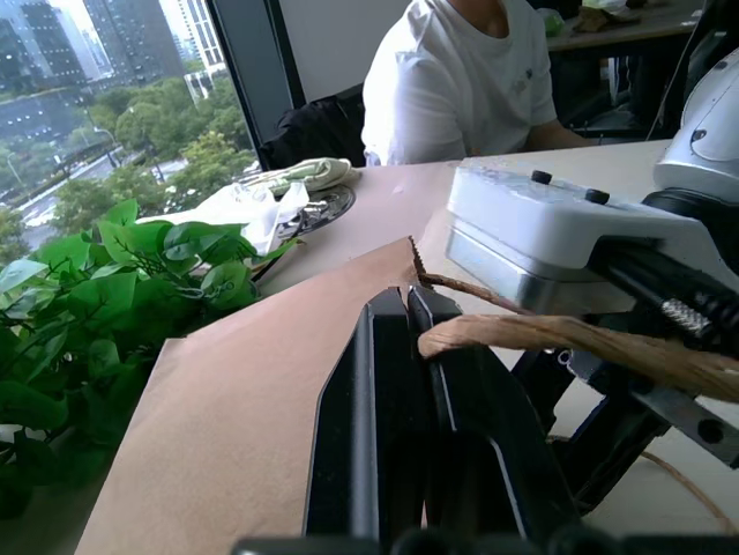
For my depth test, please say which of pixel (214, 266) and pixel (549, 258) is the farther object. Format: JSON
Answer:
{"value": "pixel (214, 266)"}
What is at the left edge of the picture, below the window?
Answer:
It is a bunch of green leaves from a plant, which may be artificial.
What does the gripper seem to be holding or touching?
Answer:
The black gripper jaws appear to be closed on or touching a brown paper bag near its twisted handle.
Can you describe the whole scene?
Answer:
A black gripper reaches over a pale table, with brown paper and a twisted cord in front of it and white robot equipment to the right. Green leaves fill the left side, and a person in white sits on the far side of the table. A large window at the upper left looks out on trees, a road and tall buildings.
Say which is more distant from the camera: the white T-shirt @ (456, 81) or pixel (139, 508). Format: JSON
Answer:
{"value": "white T-shirt @ (456, 81)"}
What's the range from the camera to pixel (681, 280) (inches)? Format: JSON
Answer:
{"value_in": 3.9}
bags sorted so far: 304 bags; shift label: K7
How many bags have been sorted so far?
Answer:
So far, 304 bags have been sorted.
